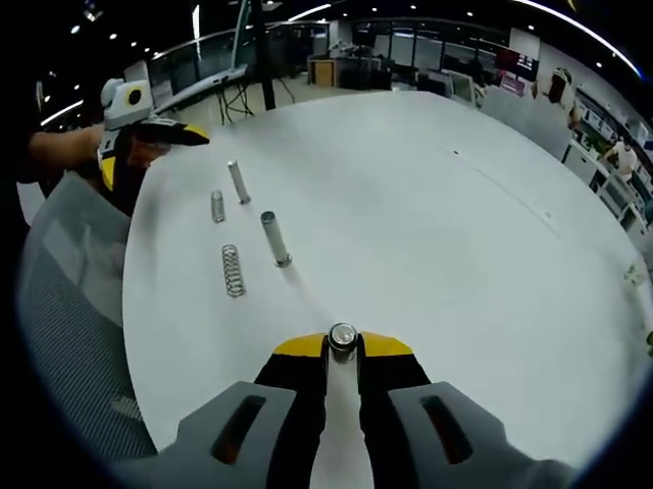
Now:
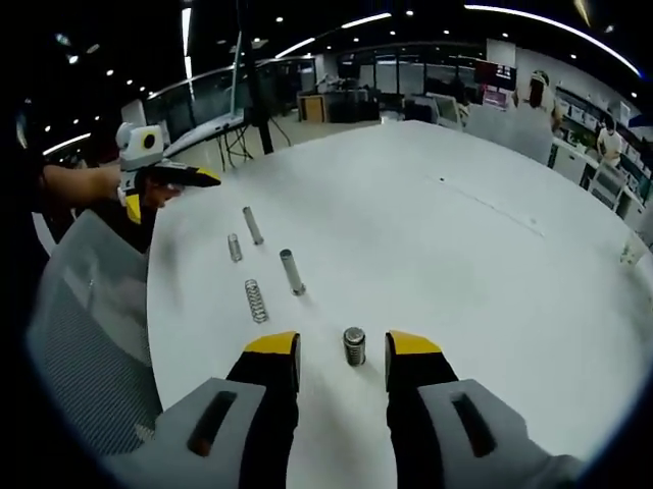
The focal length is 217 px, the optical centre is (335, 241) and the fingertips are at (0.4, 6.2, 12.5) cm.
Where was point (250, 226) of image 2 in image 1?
[236, 184]
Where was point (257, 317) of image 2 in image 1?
[232, 290]
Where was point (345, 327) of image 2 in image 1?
[332, 320]
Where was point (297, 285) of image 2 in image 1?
[281, 255]
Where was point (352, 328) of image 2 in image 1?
[341, 325]
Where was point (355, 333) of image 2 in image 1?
[344, 333]
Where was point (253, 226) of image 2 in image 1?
[239, 184]
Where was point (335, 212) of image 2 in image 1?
[335, 173]
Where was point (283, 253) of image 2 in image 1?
[264, 216]
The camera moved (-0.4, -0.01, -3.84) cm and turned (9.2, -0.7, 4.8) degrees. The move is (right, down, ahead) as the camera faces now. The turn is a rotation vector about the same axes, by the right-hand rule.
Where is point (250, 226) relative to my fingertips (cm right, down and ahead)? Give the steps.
Match in image 1: (236, 184)
Lens distortion: too large to triangulate
Depth by eye ≈ 28.2 cm
Right of the camera ≈ -11.7 cm
Down from the camera ≈ -2.1 cm
Offset = (right, down, depth) - fingertips = (-11.7, -2.1, 28.2) - (0.4, 6.2, 12.5) = (-12.1, -8.3, 15.7) cm
Is that point where the fingertips would close? no
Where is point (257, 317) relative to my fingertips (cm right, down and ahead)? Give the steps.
Match in image 1: (232, 290)
Lens distortion: too large to triangulate
Depth by eye ≈ 20.9 cm
Right of the camera ≈ -8.2 cm
Down from the camera ≈ 8.0 cm
Offset = (right, down, depth) - fingertips = (-8.2, 8.0, 20.9) - (0.4, 6.2, 12.5) = (-8.6, 1.8, 8.4) cm
Is that point where the fingertips would close? no
